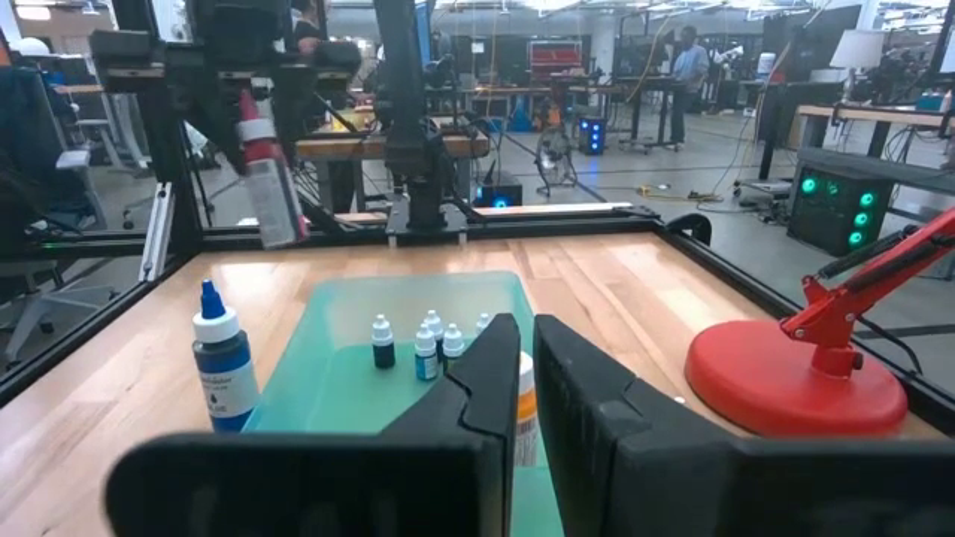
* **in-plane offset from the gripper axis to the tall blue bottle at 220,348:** Left 161 mm, down 86 mm.
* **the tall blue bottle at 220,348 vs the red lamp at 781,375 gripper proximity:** The tall blue bottle.
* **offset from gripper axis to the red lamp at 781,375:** Right 223 mm, down 151 mm.
